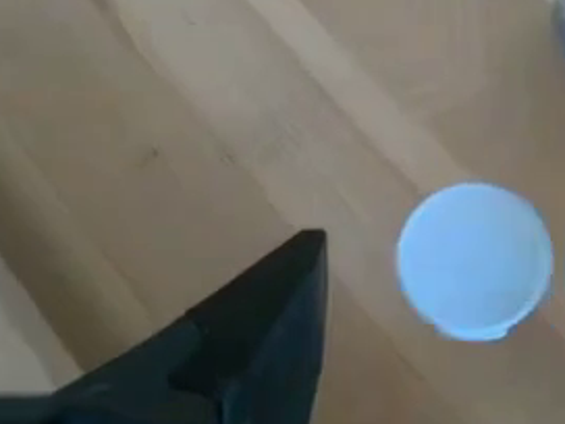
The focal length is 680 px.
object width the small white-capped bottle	3 cm
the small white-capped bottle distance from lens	11 cm
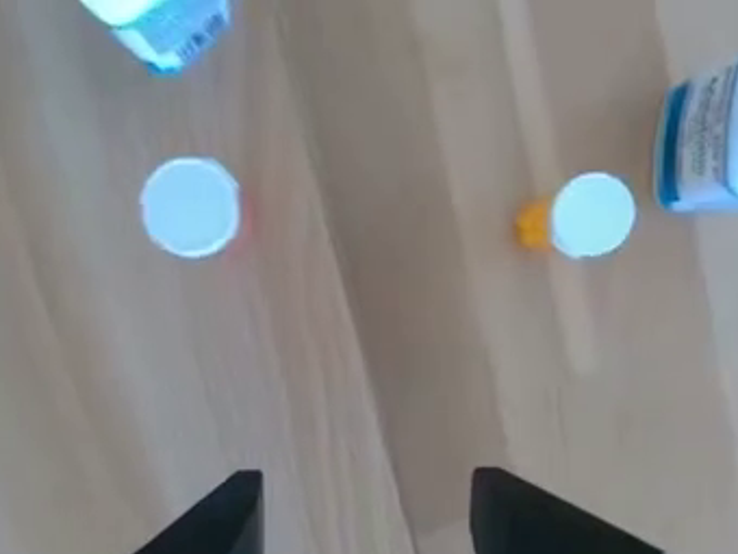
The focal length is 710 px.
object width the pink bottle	3 cm
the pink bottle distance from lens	19 cm
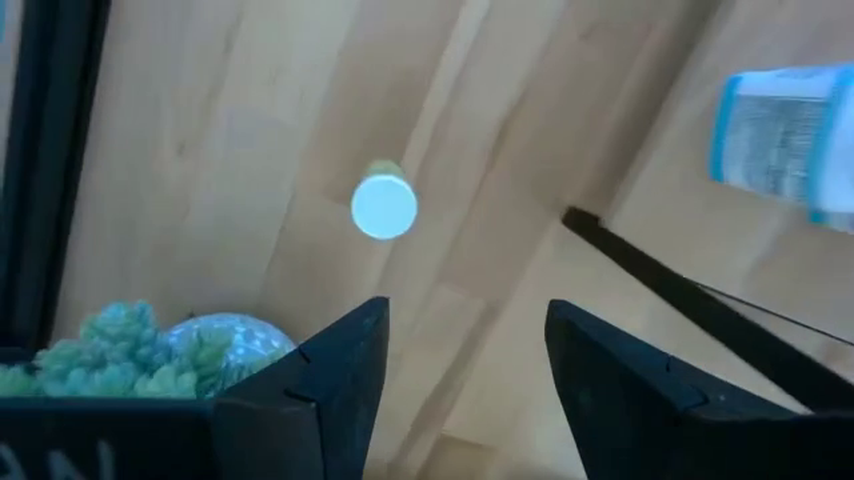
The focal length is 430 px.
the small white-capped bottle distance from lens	18 cm
